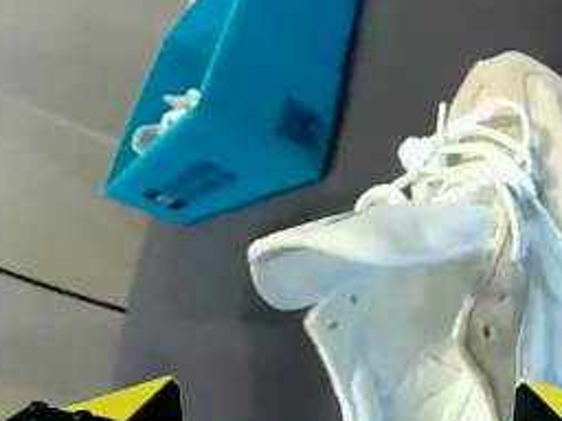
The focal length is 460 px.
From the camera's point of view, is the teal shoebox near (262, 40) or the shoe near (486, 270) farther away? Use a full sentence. Comparing the teal shoebox near (262, 40) and the shoe near (486, 270), the more distant object is the teal shoebox.
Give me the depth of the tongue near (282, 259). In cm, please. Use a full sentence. The camera is separated from the tongue near (282, 259) by 14.3 centimeters.
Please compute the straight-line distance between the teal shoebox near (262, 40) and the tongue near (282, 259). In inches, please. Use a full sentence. Measured point to point, the teal shoebox near (262, 40) and the tongue near (282, 259) are 12.9 inches apart.
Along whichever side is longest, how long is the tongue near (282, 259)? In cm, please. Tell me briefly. Lengthwise, the tongue near (282, 259) comes in at around 9.1 centimeters.
